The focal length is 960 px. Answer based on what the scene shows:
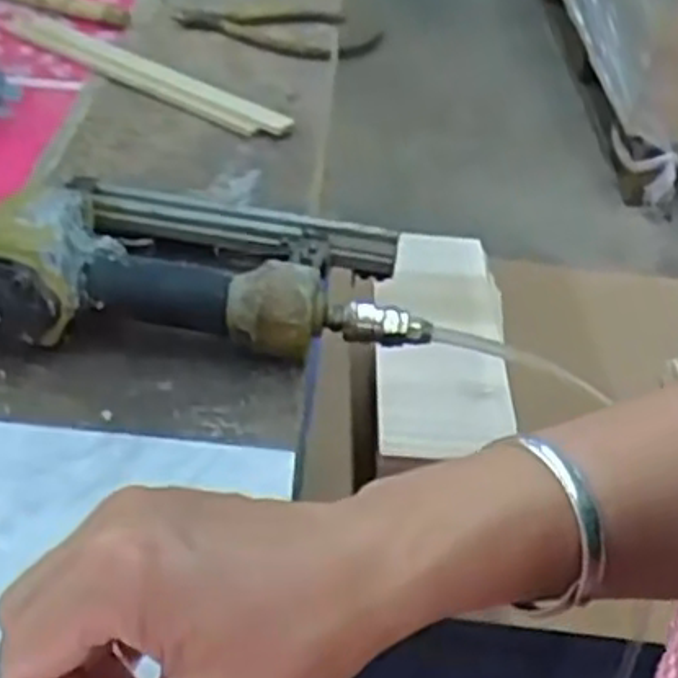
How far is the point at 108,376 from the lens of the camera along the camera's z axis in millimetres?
516

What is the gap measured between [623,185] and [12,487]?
1.772m

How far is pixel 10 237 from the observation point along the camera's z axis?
19.58 inches

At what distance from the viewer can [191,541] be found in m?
0.268

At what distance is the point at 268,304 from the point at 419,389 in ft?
0.793

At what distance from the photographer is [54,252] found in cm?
49.3

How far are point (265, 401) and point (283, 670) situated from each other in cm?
25.6

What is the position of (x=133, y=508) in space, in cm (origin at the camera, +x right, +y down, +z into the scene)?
(-6.0, 5.0, 27.7)

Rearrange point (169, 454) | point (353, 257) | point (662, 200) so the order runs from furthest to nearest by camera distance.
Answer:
point (662, 200)
point (353, 257)
point (169, 454)

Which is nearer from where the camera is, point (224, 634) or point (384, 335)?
point (224, 634)

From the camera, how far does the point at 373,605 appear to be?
273 millimetres

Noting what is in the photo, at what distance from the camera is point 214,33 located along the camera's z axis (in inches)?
33.94

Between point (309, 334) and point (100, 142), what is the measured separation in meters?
0.281

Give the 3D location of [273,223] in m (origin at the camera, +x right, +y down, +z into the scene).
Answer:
(-0.040, -0.071, 0.595)

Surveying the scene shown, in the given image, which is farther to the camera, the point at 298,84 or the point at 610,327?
the point at 610,327

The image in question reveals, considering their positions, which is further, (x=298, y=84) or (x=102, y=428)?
(x=298, y=84)

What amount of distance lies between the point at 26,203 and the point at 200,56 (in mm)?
344

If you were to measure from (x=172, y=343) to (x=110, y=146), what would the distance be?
9.05 inches

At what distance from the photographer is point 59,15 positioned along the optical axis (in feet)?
2.839

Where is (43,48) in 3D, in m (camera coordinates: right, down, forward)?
(-0.250, -0.246, 0.815)

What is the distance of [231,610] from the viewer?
26.1cm

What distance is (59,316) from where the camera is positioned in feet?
1.638

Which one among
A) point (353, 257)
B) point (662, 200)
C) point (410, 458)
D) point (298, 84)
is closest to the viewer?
point (353, 257)
